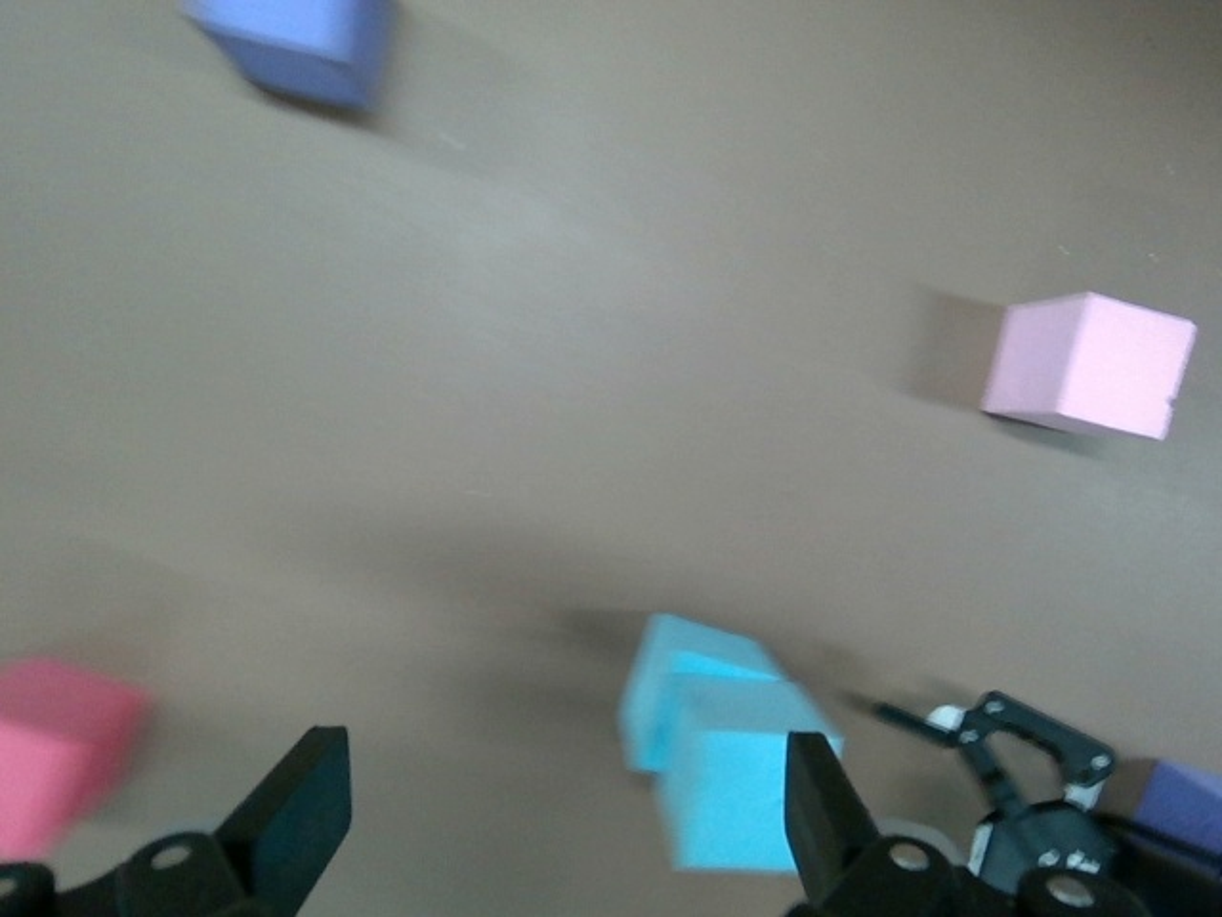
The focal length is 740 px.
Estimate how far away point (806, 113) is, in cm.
38.8
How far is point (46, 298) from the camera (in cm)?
36.1
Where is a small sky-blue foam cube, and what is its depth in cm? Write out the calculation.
Pixel: (722, 782)
Edge pixels: (743, 870), (755, 683)
Size in the image = √((755 - 743)² + (870 - 683)²) = 187 px
Physical size ≈ 7.9 cm
Distance = focal length × physical size / size in the image = 740 × 7.9 / 187 = 31.3 cm
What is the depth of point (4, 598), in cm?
37.5
